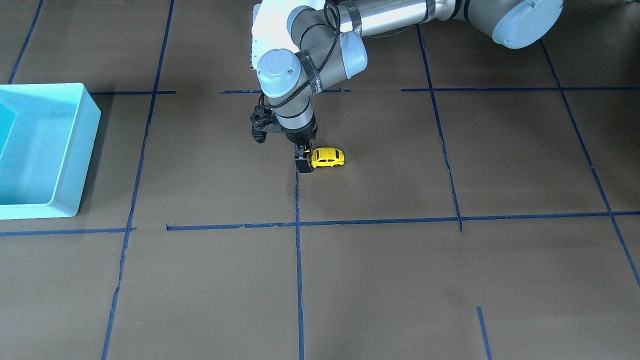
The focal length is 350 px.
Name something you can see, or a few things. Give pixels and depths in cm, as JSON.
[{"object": "teal plastic bin", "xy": [48, 132], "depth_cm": 90.1}]
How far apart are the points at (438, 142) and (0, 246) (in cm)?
108.8
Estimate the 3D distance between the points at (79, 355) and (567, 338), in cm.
103.0
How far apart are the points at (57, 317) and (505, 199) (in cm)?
106.8
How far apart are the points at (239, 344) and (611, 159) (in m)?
1.077
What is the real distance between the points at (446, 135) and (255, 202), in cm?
55.3
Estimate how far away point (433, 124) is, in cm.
97.1
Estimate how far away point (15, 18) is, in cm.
105.8
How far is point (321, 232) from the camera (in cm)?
82.6
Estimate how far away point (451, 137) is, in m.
0.960
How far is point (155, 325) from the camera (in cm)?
73.0
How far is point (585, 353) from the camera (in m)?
0.747
